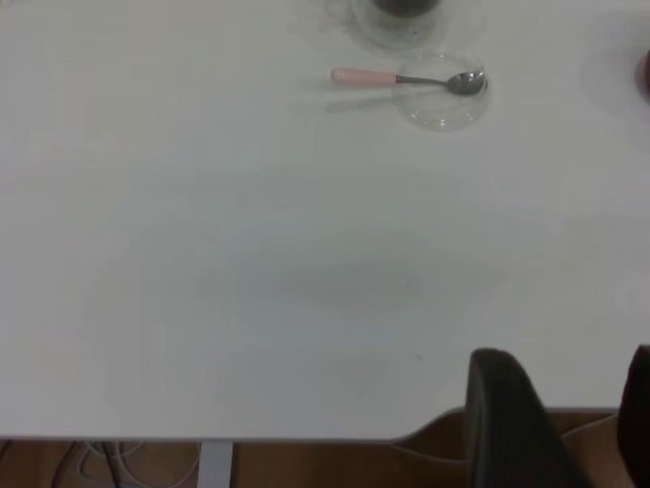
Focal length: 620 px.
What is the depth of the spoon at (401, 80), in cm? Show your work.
Physical size ≈ 13.9 cm
Edges: (332, 79), (483, 83)
Apparent size = √((483 - 332)² + (83 - 79)²) = 151 px
Depth = focal length × physical size / apparent size = 620 × 13.9 / 151 = 57.1 cm
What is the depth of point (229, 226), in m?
0.52
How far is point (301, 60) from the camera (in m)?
0.59
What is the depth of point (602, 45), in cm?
59.1
